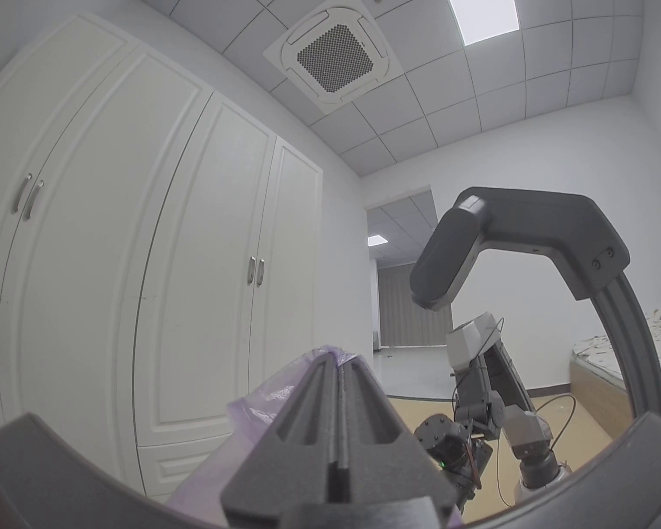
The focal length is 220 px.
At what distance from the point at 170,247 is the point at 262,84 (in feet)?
6.559

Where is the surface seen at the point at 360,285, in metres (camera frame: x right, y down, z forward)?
(0.354, 0.247, 2.667)

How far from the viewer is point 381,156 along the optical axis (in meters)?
2.736

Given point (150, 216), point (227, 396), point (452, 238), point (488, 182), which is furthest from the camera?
point (488, 182)

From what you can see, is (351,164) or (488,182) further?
(351,164)

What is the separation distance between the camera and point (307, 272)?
1116mm

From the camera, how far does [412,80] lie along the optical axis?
1601mm

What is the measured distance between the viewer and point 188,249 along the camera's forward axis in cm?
66.2

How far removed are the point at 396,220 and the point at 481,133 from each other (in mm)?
2563

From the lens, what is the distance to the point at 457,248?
168 millimetres

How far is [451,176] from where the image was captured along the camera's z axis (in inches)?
90.94

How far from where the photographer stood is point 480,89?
1547 mm

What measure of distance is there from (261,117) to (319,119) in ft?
2.444

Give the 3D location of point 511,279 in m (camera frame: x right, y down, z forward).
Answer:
(1.725, 0.178, 1.776)

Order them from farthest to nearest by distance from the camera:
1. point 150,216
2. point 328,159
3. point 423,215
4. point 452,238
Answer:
point 423,215 → point 328,159 → point 150,216 → point 452,238

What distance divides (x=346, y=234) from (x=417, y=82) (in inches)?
70.40

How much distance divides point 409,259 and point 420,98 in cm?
548.7

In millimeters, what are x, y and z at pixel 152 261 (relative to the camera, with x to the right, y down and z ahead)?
(-527, 2, 562)

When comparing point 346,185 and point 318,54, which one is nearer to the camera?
point 318,54

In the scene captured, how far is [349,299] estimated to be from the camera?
243.3 cm

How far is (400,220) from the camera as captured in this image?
4.489 meters

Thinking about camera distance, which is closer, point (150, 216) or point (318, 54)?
point (150, 216)

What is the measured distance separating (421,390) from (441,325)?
12.413ft
